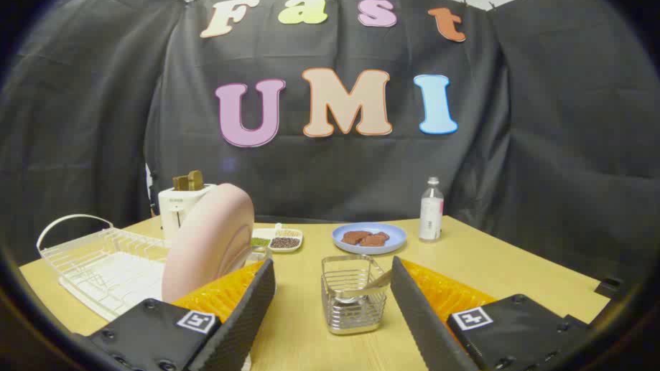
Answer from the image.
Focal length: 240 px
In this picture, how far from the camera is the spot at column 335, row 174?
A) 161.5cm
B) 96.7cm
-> B) 96.7cm
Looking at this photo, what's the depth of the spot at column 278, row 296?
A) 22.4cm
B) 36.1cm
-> B) 36.1cm
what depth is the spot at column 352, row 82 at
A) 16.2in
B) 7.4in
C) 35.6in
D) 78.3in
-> C) 35.6in
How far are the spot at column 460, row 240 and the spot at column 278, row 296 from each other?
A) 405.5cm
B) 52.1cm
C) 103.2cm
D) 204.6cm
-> B) 52.1cm
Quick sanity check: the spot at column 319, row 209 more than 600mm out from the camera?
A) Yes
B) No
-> A) Yes
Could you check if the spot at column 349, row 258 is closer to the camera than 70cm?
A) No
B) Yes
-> B) Yes
